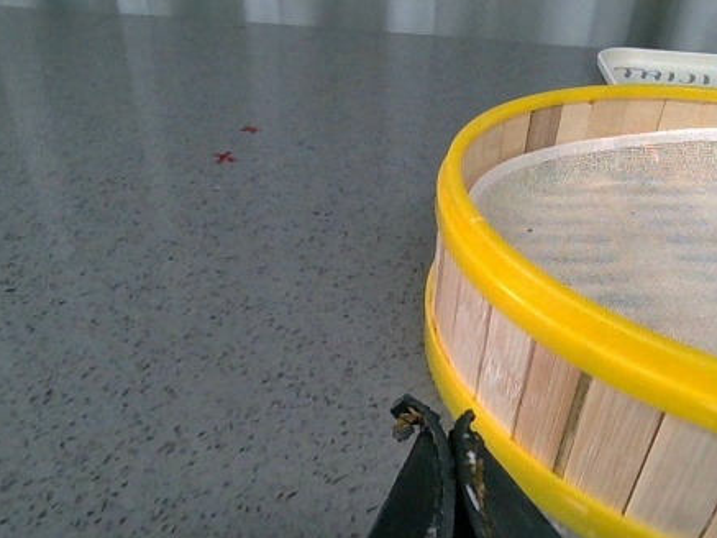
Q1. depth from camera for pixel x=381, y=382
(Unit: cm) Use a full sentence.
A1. In this image, the depth of pixel x=381, y=382 is roughly 22.3 cm.

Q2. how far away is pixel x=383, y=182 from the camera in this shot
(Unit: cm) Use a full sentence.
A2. The distance between the camera and pixel x=383, y=182 comes out to 36.5 cm.

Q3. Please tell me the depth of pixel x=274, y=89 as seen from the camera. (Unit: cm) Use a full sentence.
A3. The depth of pixel x=274, y=89 is 51.2 cm.

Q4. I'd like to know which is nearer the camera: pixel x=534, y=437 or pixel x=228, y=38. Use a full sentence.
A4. Between pixel x=534, y=437 and pixel x=228, y=38, the one more in the foreground is pixel x=534, y=437.

